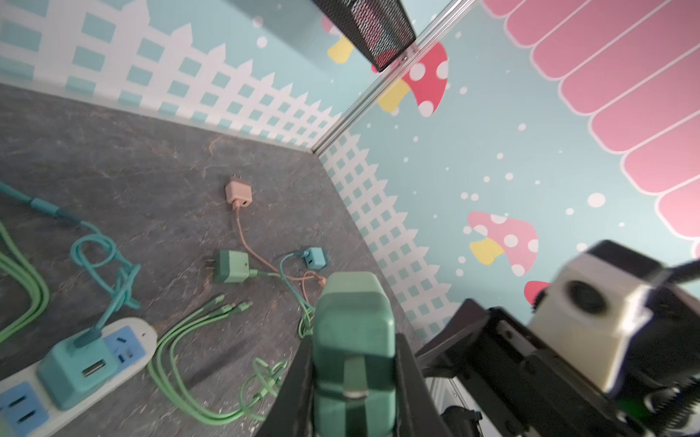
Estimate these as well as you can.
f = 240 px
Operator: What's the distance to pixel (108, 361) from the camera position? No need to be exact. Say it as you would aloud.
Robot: One hundred ninety-five millimetres
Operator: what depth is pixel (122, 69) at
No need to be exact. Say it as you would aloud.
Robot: Three hundred ninety-two millimetres
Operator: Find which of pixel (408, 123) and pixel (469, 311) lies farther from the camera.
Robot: Pixel (408, 123)
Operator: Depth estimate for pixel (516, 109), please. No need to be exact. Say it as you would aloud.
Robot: Six hundred thirty-six millimetres
